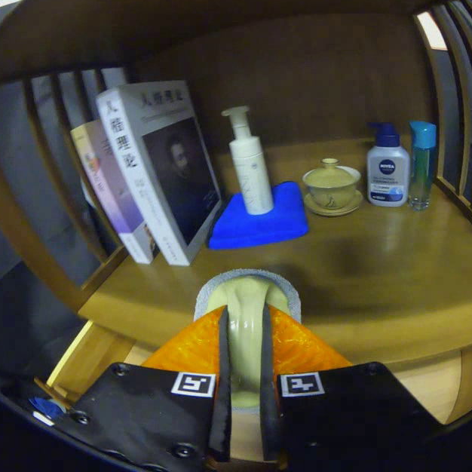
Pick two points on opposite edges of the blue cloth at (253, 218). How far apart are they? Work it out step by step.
Real span ~ 13.3 cm
Edges: (213, 227), (304, 207)
Apparent span = sqrt((304 - 213)**2 + (227 - 207)**2) = 93 px
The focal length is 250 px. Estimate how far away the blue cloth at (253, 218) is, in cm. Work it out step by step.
Distance from the camera = focal length * real span / apparent span = 250 * 13.3 / 93 = 35.8 cm
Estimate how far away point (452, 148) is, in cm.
27.3
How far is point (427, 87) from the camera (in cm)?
28.1
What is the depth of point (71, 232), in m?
0.668
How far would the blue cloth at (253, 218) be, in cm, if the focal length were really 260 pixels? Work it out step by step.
Distance from the camera = focal length * real span / apparent span = 260 * 13.3 / 93 = 37.2 cm
